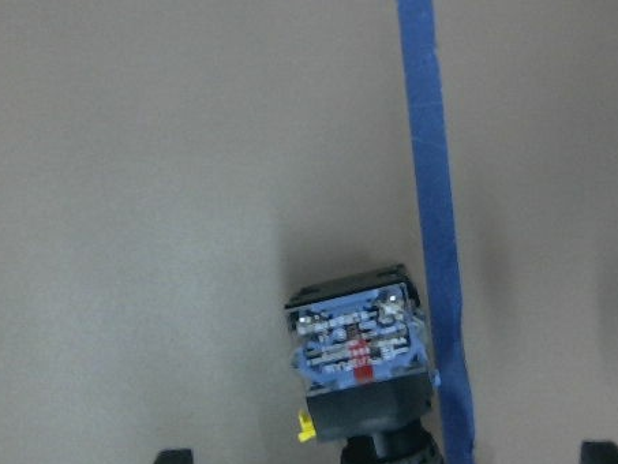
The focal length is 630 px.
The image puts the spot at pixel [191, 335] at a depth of 0.200 metres.
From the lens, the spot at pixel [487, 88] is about 0.178 metres away.
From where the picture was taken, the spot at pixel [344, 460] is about 0.175 metres away.
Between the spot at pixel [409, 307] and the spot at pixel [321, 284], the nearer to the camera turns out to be the spot at pixel [409, 307].
